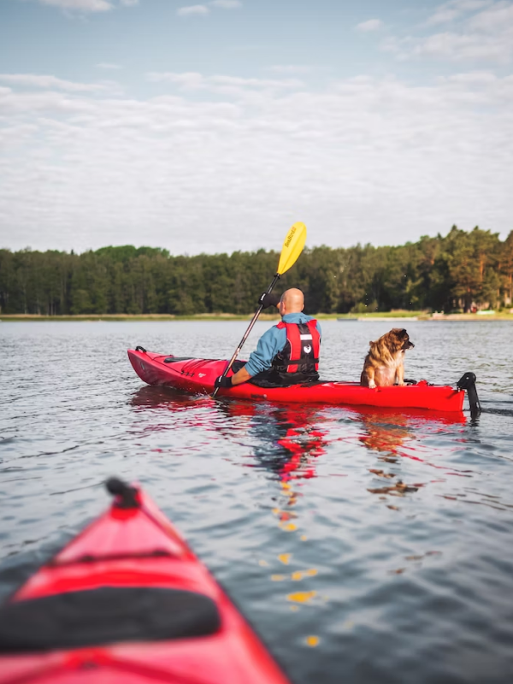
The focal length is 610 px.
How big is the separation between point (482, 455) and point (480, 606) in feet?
10.8

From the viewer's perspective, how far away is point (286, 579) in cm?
343

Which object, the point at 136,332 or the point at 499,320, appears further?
the point at 499,320

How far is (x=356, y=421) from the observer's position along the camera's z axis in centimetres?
787

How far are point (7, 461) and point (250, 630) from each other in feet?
15.8

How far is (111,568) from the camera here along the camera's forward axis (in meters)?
2.24

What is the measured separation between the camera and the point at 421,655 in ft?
8.94

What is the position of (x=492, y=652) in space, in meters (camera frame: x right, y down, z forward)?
(1.04, 1.37, 2.71)

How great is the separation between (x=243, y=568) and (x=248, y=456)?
2658 millimetres

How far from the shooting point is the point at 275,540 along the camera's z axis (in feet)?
13.0

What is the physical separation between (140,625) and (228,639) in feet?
0.93

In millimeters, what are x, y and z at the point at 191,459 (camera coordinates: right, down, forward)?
(-650, 1184, 6184)

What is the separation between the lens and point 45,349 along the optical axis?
2455 cm

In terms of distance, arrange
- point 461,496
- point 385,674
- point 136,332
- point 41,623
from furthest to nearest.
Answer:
point 136,332, point 461,496, point 385,674, point 41,623

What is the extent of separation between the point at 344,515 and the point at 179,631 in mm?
2680

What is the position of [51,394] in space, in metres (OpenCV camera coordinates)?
(-3.69, 0.95, 11.05)

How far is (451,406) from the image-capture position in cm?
807

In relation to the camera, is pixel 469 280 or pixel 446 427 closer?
pixel 446 427

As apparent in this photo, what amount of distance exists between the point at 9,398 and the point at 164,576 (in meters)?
9.26

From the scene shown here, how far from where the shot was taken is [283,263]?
10578 millimetres

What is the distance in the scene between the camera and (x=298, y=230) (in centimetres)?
1067

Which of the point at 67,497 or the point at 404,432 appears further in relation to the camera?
the point at 404,432

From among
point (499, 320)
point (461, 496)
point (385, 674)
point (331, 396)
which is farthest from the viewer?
point (499, 320)
